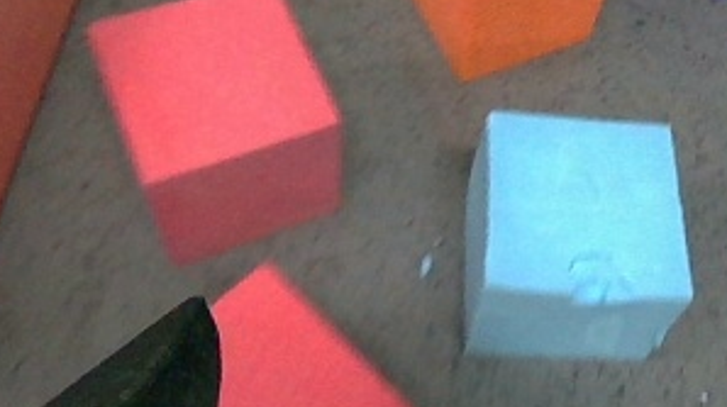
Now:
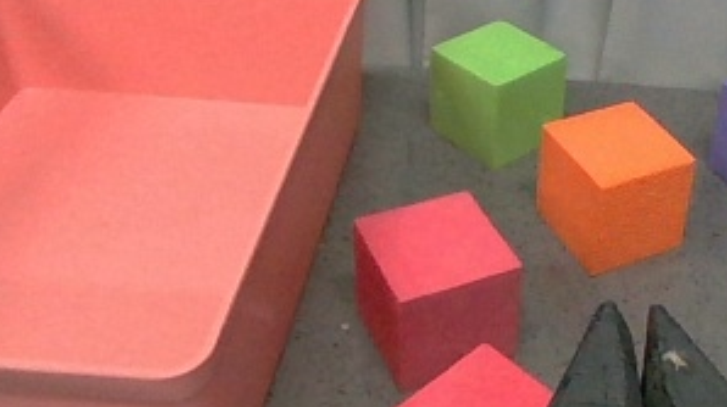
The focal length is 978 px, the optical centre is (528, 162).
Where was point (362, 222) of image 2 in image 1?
[104, 29]
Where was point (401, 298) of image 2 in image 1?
[149, 176]
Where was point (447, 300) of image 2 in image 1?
[221, 175]
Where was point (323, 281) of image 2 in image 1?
[79, 75]
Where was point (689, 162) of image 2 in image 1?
out of view
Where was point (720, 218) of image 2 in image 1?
out of view
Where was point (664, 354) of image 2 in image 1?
on the gripper
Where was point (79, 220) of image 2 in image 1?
out of view
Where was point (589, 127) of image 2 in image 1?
out of view
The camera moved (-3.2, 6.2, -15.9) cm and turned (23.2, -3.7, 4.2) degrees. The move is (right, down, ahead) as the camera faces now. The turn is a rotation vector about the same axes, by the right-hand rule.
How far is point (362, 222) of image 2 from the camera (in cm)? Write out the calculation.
Match in image 1: (104, 29)
Lens distortion: small
Corrected for the turn = (104, 29) rotated by (-23.2, 3.7, -4.2) degrees = (171, 461)
Disparity in y = 461 - 222 = 239 px
Pixels from centre = 461 - 162 = 299 px
Depth = (focal length × move down - pixels from centre × move ahead) / disparity = (978 × 6.2 - 299 × (-15.9)) / 239 = (6063.6 - (-4754.1)) / 239 = 10817.7 / 239 = 45.3 cm
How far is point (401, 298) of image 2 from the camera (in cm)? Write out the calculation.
Match in image 1: (149, 176)
Lens distortion: small
Corrected for the turn = (149, 176) rotated by (-23.2, 3.7, -4.2) degrees = (205, 621)
Disparity in y = 621 - 298 = 323 px
Pixels from centre = 621 - 162 = 459 px
Depth = (focal length × move down - pixels from centre × move ahead) / disparity = (978 × 6.2 - 459 × (-15.9)) / 323 = (6063.6 - (-7298.1)) / 323 = 13361.7 / 323 = 41.4 cm
